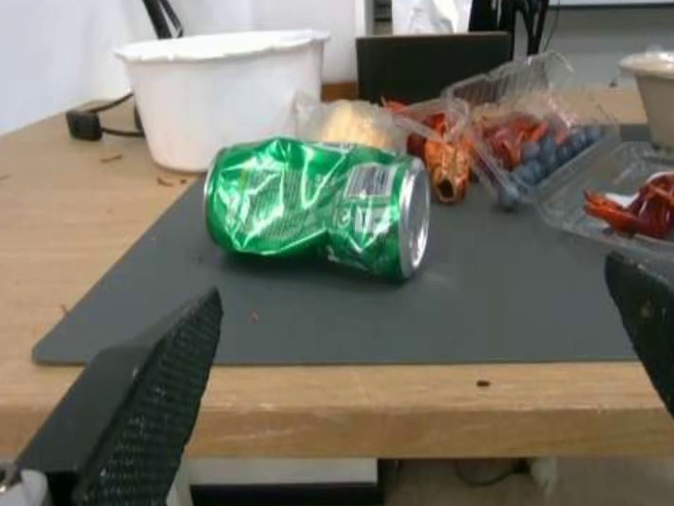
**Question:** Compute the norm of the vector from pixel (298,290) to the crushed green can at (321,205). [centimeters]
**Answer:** 4.2 centimeters.

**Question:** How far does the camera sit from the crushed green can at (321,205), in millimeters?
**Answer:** 291 millimeters.

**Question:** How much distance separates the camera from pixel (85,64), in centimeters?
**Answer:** 83.9 centimeters.

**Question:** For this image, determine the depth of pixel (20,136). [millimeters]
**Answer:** 664 millimeters.

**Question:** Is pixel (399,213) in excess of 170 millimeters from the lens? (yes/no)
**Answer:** Yes.

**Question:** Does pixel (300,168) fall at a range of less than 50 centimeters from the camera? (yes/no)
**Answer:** Yes.

